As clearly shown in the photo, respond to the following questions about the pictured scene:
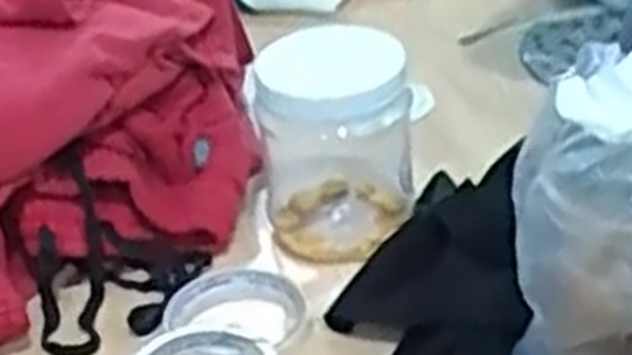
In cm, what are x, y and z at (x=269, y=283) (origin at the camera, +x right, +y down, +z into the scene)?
(-2.9, 6.6, 74.0)

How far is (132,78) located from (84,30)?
46 mm

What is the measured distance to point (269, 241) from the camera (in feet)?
2.621

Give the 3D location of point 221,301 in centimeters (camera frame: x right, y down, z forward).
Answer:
(-5.9, 7.7, 73.8)

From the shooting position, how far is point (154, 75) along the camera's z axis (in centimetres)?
78.2

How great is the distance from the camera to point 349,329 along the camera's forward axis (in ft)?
2.329

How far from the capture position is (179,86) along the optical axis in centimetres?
80.1

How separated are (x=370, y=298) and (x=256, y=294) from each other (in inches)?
2.94

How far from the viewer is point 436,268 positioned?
0.708 m

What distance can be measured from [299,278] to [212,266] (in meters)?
0.058

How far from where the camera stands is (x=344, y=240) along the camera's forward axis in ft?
2.584

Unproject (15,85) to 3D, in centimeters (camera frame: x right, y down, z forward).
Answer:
(-18.2, -5.6, 72.0)

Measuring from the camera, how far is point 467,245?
2.322 feet

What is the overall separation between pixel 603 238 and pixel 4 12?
0.415 m

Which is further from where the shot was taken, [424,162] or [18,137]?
[424,162]

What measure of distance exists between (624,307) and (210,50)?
1.158 feet

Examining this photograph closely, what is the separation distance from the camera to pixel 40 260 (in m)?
0.740

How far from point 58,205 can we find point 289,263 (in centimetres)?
15.2

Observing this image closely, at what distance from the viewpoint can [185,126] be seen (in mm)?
792

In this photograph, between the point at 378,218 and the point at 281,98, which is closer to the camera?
the point at 281,98
